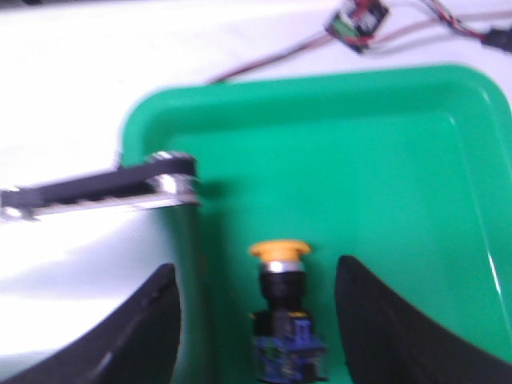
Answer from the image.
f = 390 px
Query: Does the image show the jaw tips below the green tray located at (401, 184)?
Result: Yes
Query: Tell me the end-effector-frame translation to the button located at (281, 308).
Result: Right: 1.3 cm; down: 7.9 cm; forward: 9.3 cm
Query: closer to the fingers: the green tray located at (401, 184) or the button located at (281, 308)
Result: The button
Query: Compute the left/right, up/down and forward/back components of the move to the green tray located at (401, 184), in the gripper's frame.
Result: Right: 10.4 cm; down: 3.2 cm; forward: 17.3 cm
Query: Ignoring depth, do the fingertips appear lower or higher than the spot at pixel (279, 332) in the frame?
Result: Higher
